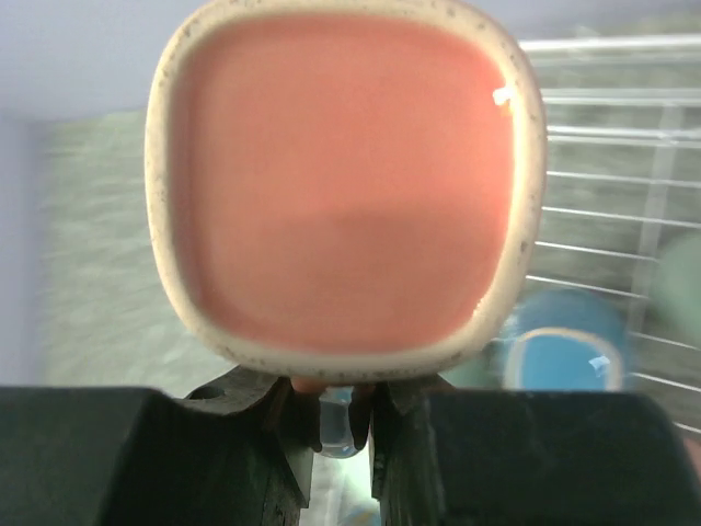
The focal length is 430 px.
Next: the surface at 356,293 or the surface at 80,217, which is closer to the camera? The surface at 356,293.
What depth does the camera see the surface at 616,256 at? 13.1 inches.
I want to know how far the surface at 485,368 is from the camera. 12.7 inches.
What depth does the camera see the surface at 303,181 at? 3.1 inches.
